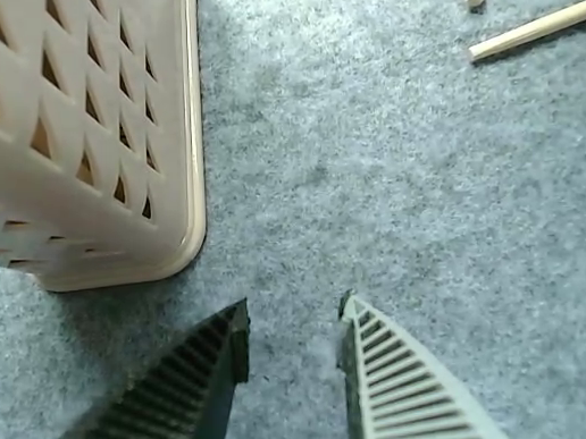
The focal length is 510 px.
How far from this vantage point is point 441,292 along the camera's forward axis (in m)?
0.156

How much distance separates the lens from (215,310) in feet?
0.558

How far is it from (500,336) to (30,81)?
136 mm

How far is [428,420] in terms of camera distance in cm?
8.4

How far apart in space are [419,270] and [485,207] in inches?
1.11

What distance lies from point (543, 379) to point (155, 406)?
10.9 centimetres

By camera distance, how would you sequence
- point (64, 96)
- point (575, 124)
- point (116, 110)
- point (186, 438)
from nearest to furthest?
point (186, 438), point (64, 96), point (116, 110), point (575, 124)

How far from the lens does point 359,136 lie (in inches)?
6.93

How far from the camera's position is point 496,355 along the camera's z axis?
0.484 feet

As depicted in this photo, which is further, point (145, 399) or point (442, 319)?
point (442, 319)

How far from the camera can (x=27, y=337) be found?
0.183 meters

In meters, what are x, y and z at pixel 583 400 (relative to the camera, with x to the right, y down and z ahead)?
(0.079, 0.049, 0.140)

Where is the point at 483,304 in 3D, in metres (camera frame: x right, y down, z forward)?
(0.056, 0.025, 0.152)

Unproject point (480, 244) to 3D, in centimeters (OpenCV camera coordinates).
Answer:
(5.7, 0.8, 15.7)

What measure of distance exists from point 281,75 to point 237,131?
26 mm

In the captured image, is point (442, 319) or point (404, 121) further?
point (404, 121)

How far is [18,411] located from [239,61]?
14.9 cm

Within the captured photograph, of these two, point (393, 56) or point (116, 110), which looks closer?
point (116, 110)

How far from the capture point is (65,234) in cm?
12.9

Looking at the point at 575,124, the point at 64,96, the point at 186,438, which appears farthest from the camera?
the point at 575,124

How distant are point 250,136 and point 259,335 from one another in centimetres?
7.1

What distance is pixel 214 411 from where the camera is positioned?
9.9 centimetres

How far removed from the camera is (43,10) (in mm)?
107
